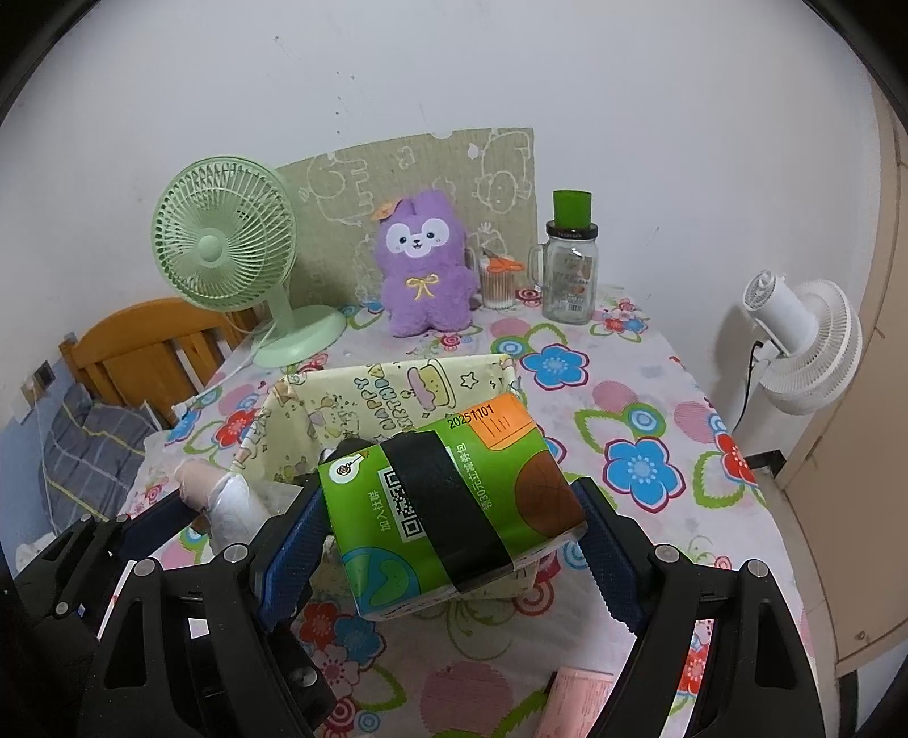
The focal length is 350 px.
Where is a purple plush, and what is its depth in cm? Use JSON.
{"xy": [420, 242], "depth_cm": 45.6}
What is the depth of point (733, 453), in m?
0.265
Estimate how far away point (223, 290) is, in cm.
36.6
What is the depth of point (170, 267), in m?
0.336
